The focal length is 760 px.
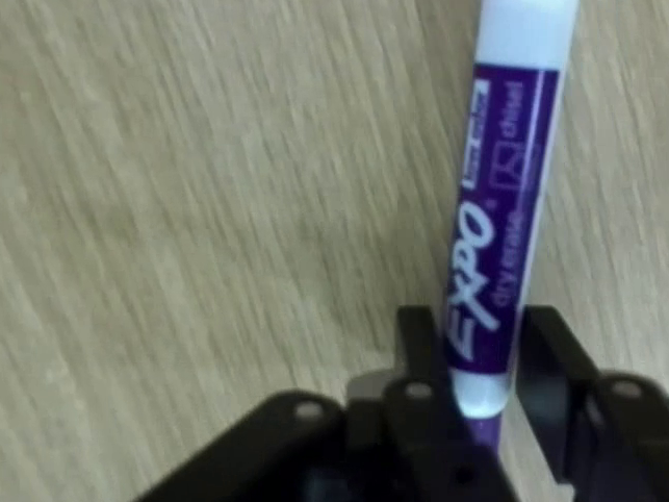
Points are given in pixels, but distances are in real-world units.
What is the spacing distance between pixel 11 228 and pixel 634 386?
0.424ft

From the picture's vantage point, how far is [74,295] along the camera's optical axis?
0.170 metres

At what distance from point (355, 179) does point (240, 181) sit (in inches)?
0.97

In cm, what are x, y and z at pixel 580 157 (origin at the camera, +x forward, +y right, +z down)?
(16.5, 5.3, -2.0)

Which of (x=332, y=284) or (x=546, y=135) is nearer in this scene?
(x=546, y=135)

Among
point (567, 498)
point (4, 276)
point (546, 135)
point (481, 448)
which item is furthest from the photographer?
point (567, 498)

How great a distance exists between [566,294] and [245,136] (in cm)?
8.0

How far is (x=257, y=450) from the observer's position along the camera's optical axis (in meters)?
0.109

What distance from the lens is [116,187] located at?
0.538ft

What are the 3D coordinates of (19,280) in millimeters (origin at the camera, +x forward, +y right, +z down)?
(169, -70, 7)

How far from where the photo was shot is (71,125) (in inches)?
6.32

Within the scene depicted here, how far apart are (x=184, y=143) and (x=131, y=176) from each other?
0.045 ft

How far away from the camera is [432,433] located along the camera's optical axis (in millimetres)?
111

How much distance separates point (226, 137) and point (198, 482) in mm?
81

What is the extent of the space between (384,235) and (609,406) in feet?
0.208

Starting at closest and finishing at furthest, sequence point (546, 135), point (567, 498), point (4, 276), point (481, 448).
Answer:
1. point (481, 448)
2. point (546, 135)
3. point (4, 276)
4. point (567, 498)

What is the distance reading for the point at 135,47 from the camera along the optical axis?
15.6cm

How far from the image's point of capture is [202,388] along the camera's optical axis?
176 mm

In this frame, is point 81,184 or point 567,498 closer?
point 81,184

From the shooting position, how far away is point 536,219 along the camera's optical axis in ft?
0.505

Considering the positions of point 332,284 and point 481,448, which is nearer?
point 481,448

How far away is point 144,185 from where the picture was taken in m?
0.164

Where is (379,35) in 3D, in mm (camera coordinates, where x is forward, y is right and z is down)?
(157, 9, -44)
